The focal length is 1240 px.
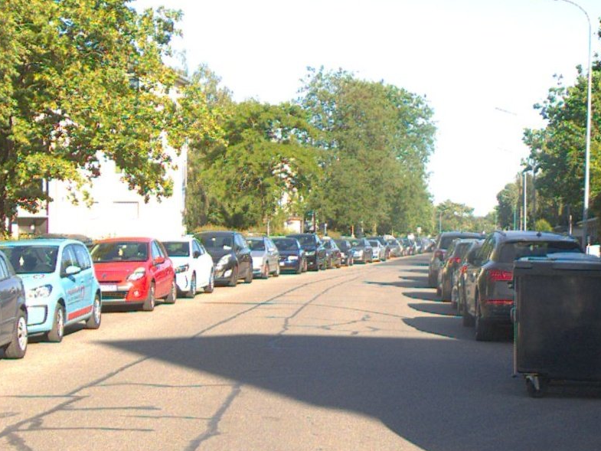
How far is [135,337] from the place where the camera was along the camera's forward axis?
1947 cm

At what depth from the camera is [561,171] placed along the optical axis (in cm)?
4633

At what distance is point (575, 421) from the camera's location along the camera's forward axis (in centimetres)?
1068

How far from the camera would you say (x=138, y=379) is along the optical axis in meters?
13.5

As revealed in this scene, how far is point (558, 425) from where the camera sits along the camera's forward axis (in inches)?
411

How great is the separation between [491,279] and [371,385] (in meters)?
6.23

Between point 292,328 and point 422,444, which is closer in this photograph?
point 422,444

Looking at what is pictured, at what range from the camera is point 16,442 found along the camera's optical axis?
948 centimetres

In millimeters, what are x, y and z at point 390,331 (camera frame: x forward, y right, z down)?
(20486, 1488, 1670)

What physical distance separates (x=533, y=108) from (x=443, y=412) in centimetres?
6026

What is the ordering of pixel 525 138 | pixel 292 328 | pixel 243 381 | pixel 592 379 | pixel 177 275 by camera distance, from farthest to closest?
pixel 525 138 > pixel 177 275 > pixel 292 328 > pixel 243 381 > pixel 592 379

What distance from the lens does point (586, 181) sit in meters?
39.0

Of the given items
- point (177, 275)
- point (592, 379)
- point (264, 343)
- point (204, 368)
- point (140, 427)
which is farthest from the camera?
point (177, 275)

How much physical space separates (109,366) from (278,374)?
2.41m

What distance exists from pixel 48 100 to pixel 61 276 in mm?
33961

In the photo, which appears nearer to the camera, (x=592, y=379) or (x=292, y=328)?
(x=592, y=379)

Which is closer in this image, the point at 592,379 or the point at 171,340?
the point at 592,379

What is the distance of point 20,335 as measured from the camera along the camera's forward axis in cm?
1573

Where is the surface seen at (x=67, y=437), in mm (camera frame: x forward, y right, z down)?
(9473, -1789, 1550)

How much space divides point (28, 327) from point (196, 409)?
18.9 feet

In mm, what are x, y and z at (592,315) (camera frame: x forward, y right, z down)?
(12061, 2838, 827)

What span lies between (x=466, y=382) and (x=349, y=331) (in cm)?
688

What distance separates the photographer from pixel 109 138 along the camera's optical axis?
4518cm
